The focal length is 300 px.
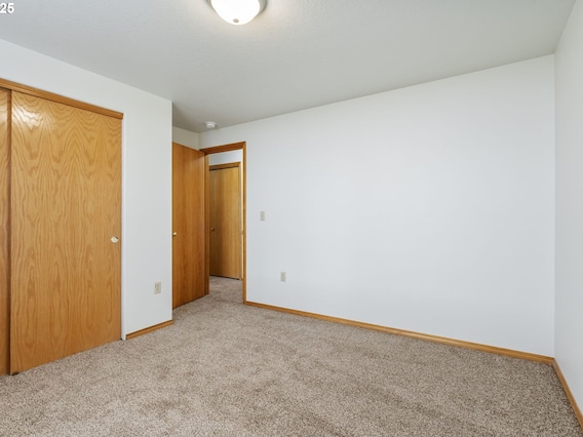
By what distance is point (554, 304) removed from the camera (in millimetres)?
2221

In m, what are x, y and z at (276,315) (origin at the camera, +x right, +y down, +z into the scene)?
(-0.17, 1.10, 3.45)

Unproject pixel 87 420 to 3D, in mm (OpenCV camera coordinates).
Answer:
(-1100, 1090, 1660)

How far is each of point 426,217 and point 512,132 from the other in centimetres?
92

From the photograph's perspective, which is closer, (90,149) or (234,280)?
(90,149)

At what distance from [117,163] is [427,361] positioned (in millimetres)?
3067

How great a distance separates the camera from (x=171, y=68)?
245cm

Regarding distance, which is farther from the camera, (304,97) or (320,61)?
(304,97)

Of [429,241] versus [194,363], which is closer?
[194,363]

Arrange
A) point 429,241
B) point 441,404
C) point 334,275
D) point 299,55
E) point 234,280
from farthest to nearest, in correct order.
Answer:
point 234,280
point 334,275
point 429,241
point 299,55
point 441,404

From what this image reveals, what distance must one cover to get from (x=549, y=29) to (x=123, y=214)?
3.49 meters

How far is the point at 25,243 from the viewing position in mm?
2221

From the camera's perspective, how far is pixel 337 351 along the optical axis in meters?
2.49

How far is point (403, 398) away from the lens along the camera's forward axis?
183 cm

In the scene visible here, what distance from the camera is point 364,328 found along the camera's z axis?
301 cm

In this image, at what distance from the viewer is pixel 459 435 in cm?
151

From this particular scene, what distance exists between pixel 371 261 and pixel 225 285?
275 cm

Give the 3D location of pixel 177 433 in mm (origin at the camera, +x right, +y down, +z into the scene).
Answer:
(-578, 1087, 1546)

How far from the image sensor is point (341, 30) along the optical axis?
1947mm

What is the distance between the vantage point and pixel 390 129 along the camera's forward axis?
2.90m

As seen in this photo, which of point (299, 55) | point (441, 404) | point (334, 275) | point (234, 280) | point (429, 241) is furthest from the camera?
point (234, 280)

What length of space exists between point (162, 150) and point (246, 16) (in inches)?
70.7

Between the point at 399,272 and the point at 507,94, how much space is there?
67.1 inches
